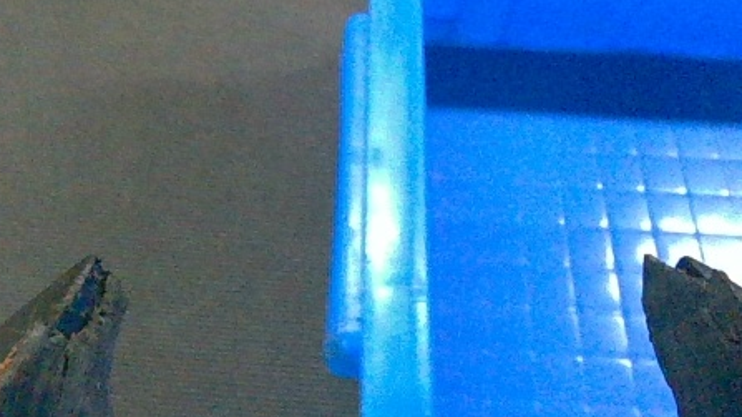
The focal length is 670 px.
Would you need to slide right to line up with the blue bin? yes
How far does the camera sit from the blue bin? 0.387 m
